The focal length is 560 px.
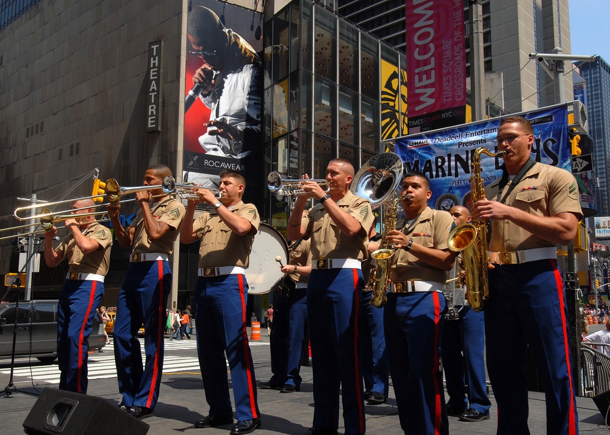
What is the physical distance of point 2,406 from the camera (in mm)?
6465

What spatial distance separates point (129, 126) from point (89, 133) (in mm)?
5310

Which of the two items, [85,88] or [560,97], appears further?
[85,88]

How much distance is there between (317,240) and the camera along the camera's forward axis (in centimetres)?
525

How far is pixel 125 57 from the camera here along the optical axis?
124 feet

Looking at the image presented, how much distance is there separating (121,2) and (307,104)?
16646 mm

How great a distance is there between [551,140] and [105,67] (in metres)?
37.2

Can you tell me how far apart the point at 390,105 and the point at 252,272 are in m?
31.2

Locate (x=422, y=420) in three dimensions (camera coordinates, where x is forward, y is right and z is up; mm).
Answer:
(4250, 892, -1545)

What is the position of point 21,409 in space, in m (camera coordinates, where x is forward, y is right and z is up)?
(6.24, -3.17, -2.15)

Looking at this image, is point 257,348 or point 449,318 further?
point 257,348

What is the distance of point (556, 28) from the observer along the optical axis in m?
75.8

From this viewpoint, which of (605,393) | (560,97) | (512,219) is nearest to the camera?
(512,219)

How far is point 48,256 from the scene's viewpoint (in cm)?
671

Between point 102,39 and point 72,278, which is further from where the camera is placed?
point 102,39

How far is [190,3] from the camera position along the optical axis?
3391 centimetres

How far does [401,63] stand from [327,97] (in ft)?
27.5

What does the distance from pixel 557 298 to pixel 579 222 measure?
626 millimetres

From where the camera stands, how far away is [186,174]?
32.2m

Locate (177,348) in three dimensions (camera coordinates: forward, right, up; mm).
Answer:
(19188, -4381, -4507)

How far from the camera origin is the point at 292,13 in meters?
33.9

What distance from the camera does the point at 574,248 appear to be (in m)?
7.83

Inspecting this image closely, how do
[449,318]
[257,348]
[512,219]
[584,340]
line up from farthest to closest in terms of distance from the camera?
[257,348] → [584,340] → [449,318] → [512,219]
